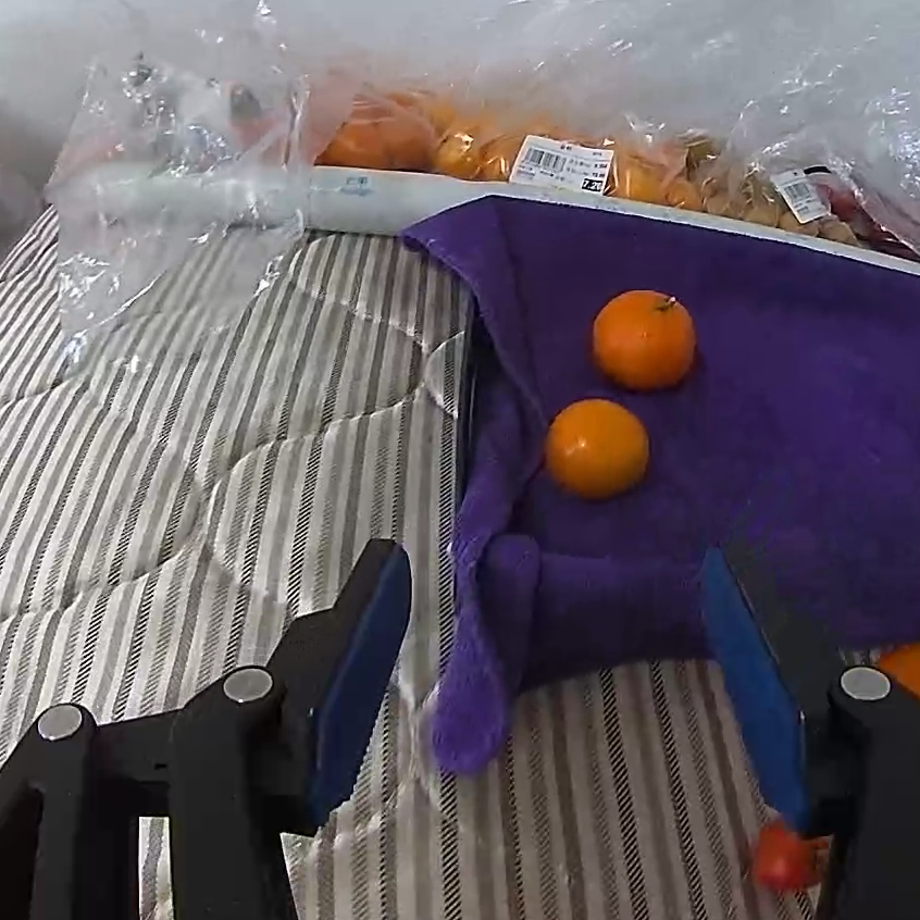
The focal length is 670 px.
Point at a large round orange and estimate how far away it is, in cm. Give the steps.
Pixel: (594, 451)
Edge pixels: (545, 449), (648, 449)
Span in the image = 648 − 545 = 103 px
Real span ≈ 3.5 cm
Distance = focal length × real span / span in the image = 670 × 3.5 / 103 = 22.8 cm
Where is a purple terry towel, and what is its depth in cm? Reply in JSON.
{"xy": [811, 436], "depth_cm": 27.3}
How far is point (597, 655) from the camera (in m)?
0.182
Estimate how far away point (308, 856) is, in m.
0.128
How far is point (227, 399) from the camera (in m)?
0.239
